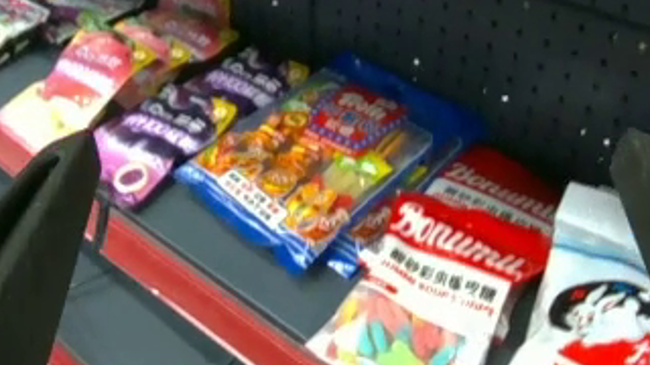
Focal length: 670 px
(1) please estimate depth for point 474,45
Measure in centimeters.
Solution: roughly 61 cm
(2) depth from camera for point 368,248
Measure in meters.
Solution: roughly 0.56 m
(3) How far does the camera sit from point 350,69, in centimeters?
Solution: roughly 69 cm
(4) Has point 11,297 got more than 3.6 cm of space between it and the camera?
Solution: yes
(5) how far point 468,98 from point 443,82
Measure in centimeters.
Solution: roughly 3 cm
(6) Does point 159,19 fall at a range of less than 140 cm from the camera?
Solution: yes
